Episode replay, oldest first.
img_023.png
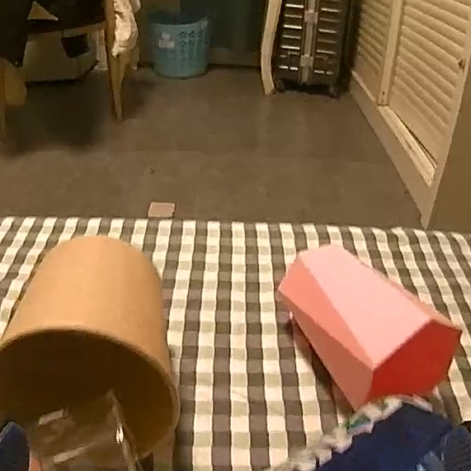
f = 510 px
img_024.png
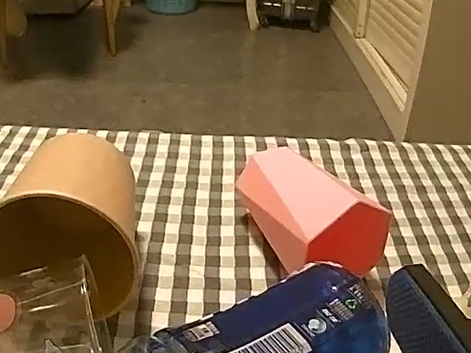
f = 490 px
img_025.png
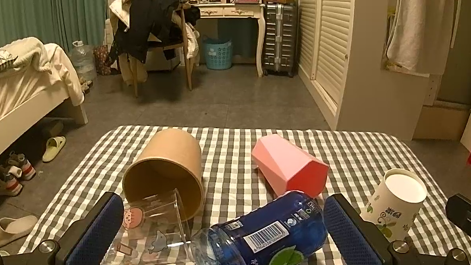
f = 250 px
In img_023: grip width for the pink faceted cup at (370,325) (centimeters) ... 6.0
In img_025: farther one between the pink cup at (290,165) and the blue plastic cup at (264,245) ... pink cup
